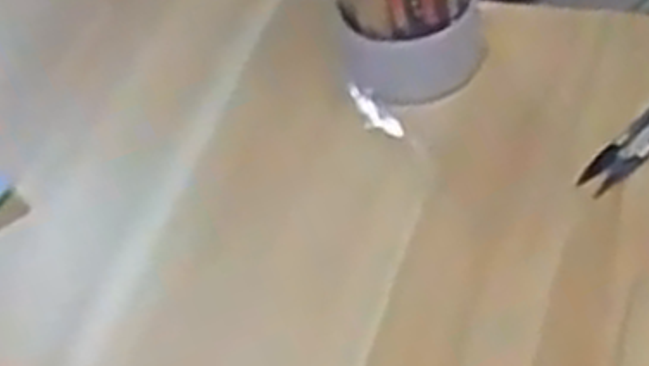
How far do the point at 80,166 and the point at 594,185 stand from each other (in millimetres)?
293

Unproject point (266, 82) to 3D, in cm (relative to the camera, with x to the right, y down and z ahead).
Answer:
(-3.4, -6.1, 84.6)

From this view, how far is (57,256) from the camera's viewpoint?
77.1 centimetres

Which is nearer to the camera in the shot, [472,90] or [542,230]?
[542,230]

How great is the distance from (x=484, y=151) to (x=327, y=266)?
0.362ft

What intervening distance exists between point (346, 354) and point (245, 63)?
0.229 meters

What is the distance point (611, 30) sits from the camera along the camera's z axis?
820mm

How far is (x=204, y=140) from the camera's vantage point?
0.823 meters

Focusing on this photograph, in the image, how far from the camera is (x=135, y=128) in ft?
2.741

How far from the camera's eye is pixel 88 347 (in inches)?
28.51

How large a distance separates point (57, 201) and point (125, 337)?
10.7cm

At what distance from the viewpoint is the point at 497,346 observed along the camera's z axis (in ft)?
2.231

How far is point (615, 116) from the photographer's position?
0.770m

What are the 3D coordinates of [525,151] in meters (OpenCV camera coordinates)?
(0.112, -0.018, 0.768)

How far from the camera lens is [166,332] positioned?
73.4 centimetres

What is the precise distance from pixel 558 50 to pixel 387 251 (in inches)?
6.73

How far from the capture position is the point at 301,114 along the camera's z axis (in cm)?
81.8

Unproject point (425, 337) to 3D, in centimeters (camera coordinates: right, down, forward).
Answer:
(5.0, 7.6, 68.5)

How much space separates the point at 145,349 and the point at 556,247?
0.709 feet
